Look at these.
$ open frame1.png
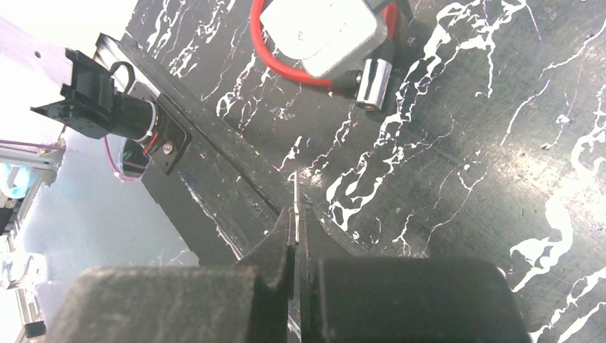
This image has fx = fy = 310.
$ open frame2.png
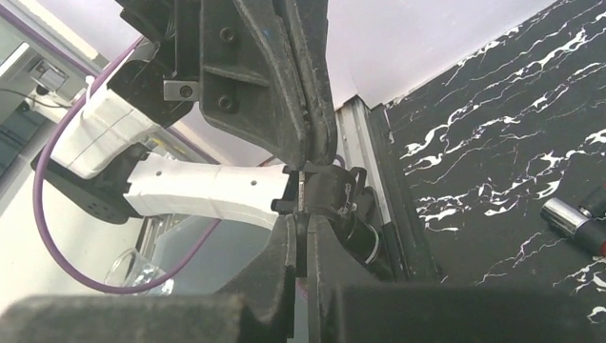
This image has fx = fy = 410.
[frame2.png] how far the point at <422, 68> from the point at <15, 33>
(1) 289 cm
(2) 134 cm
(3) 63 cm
3
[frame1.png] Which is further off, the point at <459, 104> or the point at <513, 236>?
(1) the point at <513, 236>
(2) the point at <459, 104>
2
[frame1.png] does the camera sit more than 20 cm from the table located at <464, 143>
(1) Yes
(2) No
1
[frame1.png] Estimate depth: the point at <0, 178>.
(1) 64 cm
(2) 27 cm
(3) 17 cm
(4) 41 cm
1
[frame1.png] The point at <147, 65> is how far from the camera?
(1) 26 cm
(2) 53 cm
2
